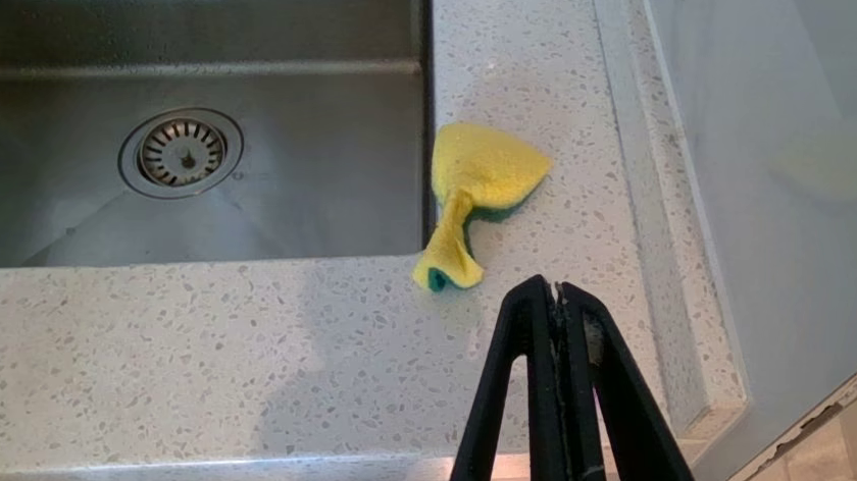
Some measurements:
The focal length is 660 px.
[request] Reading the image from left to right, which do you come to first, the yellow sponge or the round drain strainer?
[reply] The round drain strainer.
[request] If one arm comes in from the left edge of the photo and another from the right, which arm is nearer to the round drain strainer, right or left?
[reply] Left.
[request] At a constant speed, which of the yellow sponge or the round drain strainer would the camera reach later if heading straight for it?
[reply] The round drain strainer.
